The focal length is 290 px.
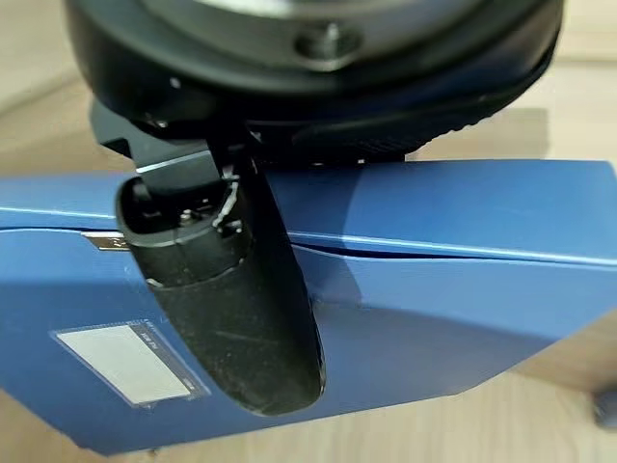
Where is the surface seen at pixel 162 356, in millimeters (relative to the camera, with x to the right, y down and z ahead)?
(-72, 57, 146)

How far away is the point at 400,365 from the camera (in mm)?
150

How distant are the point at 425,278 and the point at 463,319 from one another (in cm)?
3.8

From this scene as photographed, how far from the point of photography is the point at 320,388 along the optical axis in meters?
0.088

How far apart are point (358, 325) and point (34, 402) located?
0.664ft

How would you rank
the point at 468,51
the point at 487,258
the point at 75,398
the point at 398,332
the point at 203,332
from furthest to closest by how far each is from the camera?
the point at 75,398 → the point at 398,332 → the point at 487,258 → the point at 203,332 → the point at 468,51

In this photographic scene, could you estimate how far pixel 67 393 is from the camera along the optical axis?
0.552 feet

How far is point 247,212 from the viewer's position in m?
0.058

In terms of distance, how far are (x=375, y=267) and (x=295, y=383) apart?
0.041 m

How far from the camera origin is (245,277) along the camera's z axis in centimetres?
6.0

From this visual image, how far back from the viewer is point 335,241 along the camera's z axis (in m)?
0.088

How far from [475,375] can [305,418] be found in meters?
0.109

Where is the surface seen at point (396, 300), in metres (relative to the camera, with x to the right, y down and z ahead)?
(0.032, 0.022, 0.106)

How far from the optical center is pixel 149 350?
0.143 metres

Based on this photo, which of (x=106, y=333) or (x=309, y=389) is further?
(x=106, y=333)

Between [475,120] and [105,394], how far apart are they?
22.0cm

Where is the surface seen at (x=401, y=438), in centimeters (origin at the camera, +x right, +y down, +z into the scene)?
(8.3, 17.6, 26.1)

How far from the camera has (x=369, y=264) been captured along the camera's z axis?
0.090 m

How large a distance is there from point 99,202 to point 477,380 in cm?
19.8

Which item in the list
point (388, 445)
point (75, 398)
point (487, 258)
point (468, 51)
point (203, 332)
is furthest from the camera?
point (388, 445)

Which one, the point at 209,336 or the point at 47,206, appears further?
the point at 47,206

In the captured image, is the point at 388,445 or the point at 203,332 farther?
the point at 388,445

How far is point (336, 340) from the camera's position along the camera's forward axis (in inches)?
5.17
